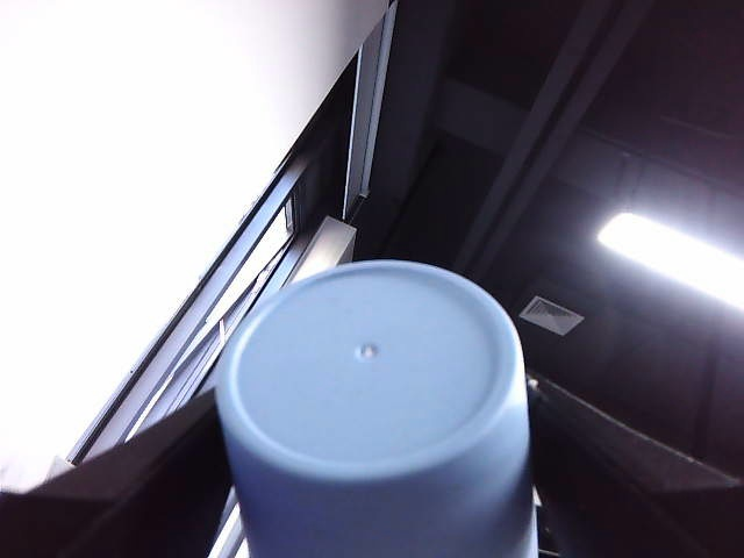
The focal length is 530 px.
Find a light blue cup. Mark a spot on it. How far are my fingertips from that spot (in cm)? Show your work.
Where the fingertips would meet: at (385, 406), depth ~ 12.3 cm
Light blue cup: at (373, 398), depth ~ 9.2 cm
Forward = object depth - fingertip depth = 9.2 - 12.3 = -3.1 cm
Right of the fingertips ~ -0.2 cm
Down from the fingertips ~ -0.9 cm
Distance = sqrt(forward**2 + right**2 + down**2) = sqrt((-3.1)**2 + (-0.2)**2 + (-0.9)**2) = 3.2 cm
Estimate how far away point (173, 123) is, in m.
1.188
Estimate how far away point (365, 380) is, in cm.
9.5
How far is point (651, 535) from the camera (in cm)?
7.7
